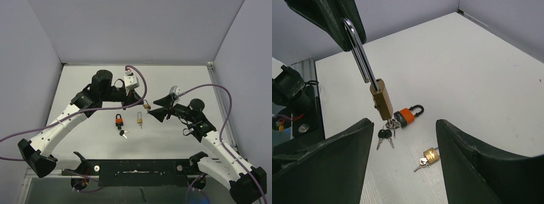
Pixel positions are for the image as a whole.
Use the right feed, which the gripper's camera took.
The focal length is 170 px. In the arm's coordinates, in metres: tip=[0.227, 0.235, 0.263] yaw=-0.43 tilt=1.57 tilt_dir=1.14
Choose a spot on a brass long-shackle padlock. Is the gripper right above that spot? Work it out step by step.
Brass long-shackle padlock: at (381, 100)
Going straight down, the gripper lands at: (421, 189)
Error right in the image ≈ -0.015 m
Error up in the image ≈ 0.004 m
Image right, in the arm's axes = (cos(yaw), sin(yaw)) = (cos(-0.43), sin(-0.43)) = (0.909, -0.417)
Image up, in the arm's axes = (-sin(yaw), cos(yaw)) = (0.417, 0.909)
Move = error right × image right + error up × image up = -0.015 × (0.909, -0.417) + 0.004 × (0.417, 0.909) = (-0.012, 0.010) m
New position = tip + move = (0.227, 0.235) + (-0.012, 0.010) = (0.215, 0.245) m
Distance to move = √((-0.012)² + 0.010²) = 0.016 m
Lined up (within 0.02 m)? 0.016 < 0.02, so yes
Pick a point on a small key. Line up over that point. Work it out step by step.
Small key: at (421, 162)
Going straight down, the gripper lands at: (421, 189)
Error right in the image ≈ 0.004 m
Error up in the image ≈ 0.053 m
Image right, in the arm's axes = (cos(yaw), sin(yaw)) = (cos(-0.43), sin(-0.43)) = (0.909, -0.417)
Image up, in the arm's axes = (-sin(yaw), cos(yaw)) = (0.417, 0.909)
Move = error right × image right + error up × image up = 0.004 × (0.909, -0.417) + 0.053 × (0.417, 0.909) = (0.026, 0.047) m
New position = tip + move = (0.227, 0.235) + (0.026, 0.047) = (0.253, 0.282) m
Distance to move = √(0.026² + 0.047²) = 0.054 m
Lined up before the move (within 0.02 m)? 0.054 ≥ 0.02, so no
